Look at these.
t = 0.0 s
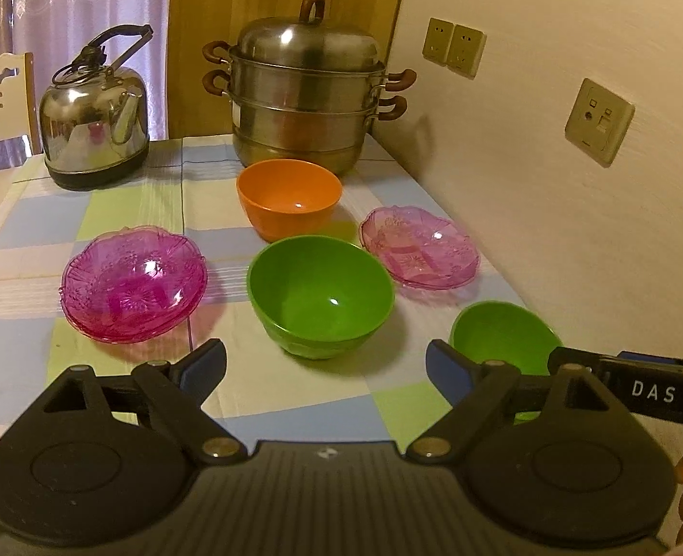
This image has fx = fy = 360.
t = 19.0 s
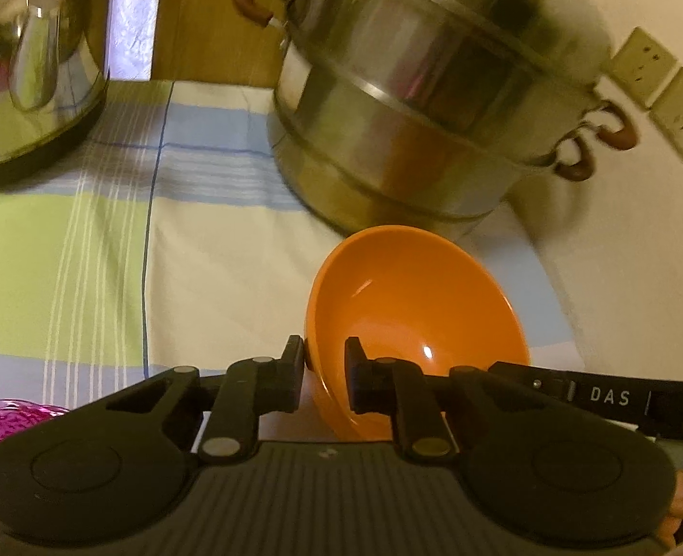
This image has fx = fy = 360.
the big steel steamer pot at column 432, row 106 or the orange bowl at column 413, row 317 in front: big steel steamer pot
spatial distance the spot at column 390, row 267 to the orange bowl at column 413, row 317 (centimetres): 4
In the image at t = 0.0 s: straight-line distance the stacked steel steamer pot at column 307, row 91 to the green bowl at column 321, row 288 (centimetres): 31
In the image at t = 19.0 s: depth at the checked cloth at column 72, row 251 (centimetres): 22
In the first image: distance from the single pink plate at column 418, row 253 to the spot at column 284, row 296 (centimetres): 24
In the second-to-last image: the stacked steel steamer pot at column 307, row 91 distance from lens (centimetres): 50
